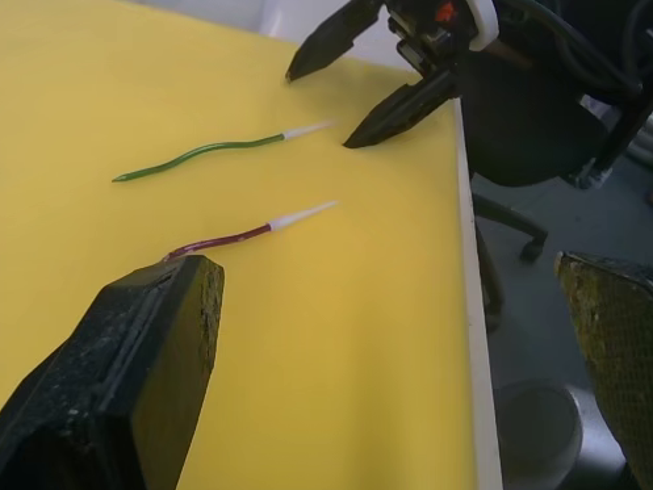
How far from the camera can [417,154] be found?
1.033 feet

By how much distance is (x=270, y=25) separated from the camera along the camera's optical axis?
1.357 feet

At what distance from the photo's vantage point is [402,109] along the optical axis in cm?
30.2

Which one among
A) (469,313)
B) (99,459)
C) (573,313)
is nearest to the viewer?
(99,459)

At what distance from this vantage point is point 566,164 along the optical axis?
0.89m

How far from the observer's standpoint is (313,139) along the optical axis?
1.002ft

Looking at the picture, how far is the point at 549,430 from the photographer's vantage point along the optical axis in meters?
0.33

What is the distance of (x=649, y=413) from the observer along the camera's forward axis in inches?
2.80

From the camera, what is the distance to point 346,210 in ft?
0.88

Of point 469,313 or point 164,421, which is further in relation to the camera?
point 469,313

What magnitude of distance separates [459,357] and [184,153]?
0.561 feet

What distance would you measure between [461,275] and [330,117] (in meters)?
0.13

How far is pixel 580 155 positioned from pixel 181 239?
2.747 feet

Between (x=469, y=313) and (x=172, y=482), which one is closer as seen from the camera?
(x=172, y=482)

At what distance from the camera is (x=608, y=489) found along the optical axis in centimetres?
30.8

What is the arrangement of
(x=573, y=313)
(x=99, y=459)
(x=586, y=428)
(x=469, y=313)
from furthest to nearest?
(x=586, y=428)
(x=469, y=313)
(x=573, y=313)
(x=99, y=459)

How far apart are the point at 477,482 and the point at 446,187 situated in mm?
167

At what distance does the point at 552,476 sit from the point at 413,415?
17.6 centimetres

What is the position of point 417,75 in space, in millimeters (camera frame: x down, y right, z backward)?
(-126, 67, -381)

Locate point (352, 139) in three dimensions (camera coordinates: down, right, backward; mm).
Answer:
(-62, 16, -305)

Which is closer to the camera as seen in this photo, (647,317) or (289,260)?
(647,317)

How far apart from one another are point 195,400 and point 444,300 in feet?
0.57

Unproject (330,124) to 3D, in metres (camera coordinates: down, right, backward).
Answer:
(-0.074, 0.003, -0.319)
